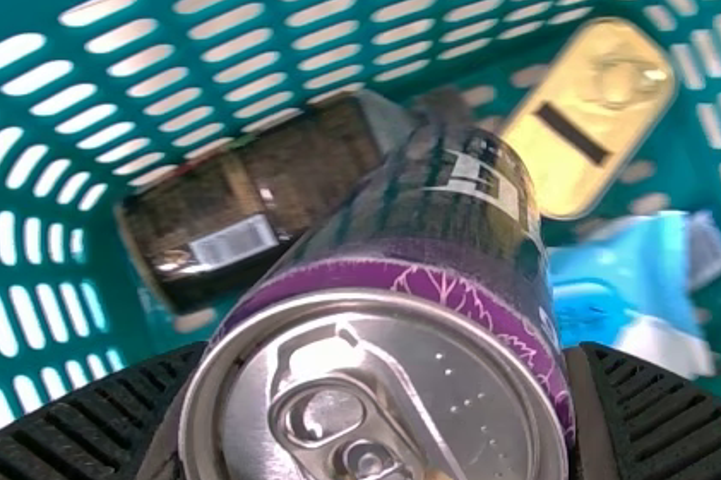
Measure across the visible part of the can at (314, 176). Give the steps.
True size: about 13.4 cm
Endpoints: (136, 266), (412, 128)
Size in pixels = sqrt((412 - 136)^2 + (266 - 128)^2) = 309 px
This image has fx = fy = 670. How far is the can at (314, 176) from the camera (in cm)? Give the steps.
Distance = focal length * true size / size in pixels = 670 * 13.4 / 309 = 29.1 cm
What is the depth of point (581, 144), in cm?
32.3
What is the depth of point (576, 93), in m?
0.322
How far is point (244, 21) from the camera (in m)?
0.229
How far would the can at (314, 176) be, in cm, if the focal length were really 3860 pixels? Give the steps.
Distance = focal length * true size / size in pixels = 3860 * 13.4 / 309 = 167.4 cm
